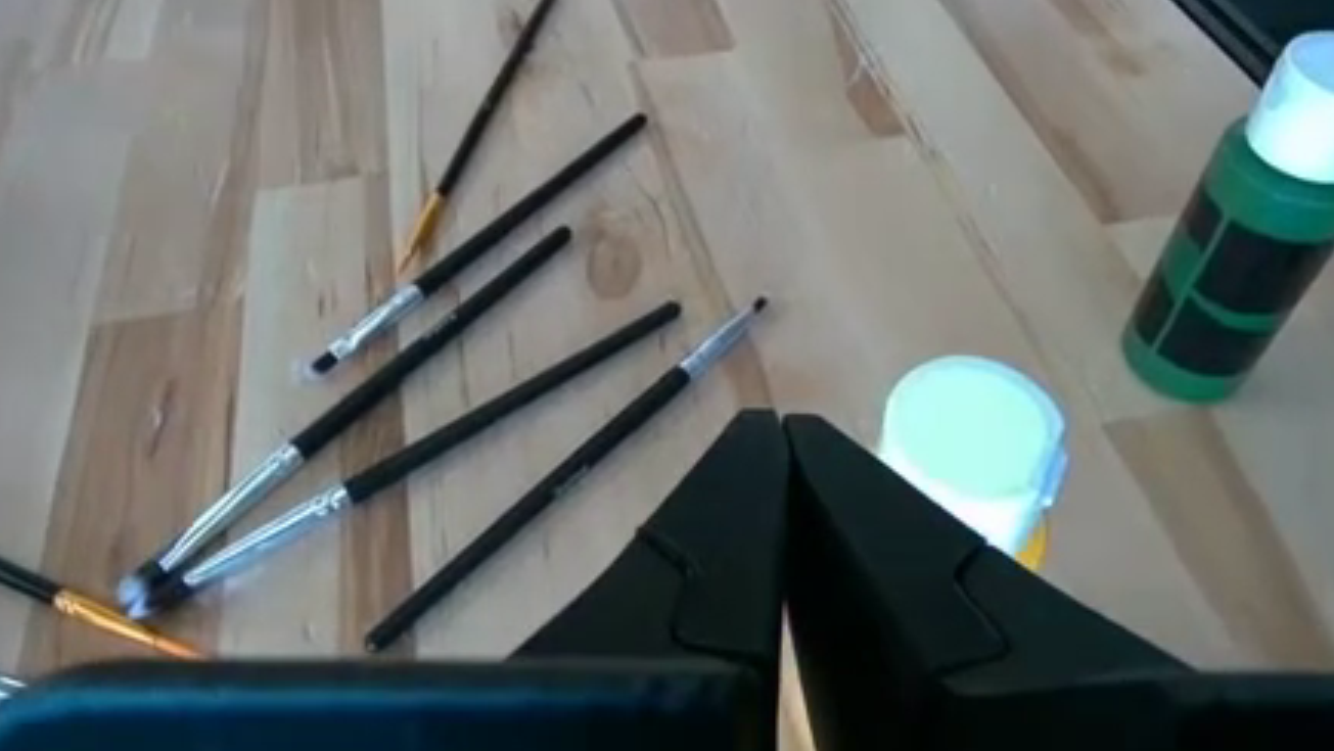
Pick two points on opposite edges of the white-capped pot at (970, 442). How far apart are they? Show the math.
True size ≈ 2.8 cm
Edges: (899, 378), (1057, 494)
Size in pixels = √((1057 − 899)² + (494 − 378)²) = 196 px
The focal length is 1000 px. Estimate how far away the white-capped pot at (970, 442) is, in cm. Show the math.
Distance = focal length × true size ÷ size in pixels = 1000 × 2.8 ÷ 196 = 14.3 cm
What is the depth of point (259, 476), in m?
0.248
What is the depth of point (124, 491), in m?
0.250
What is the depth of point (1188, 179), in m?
0.330
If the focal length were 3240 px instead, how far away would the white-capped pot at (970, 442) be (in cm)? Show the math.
Distance = focal length × true size ÷ size in pixels = 3240 × 2.8 ÷ 196 = 46.3 cm
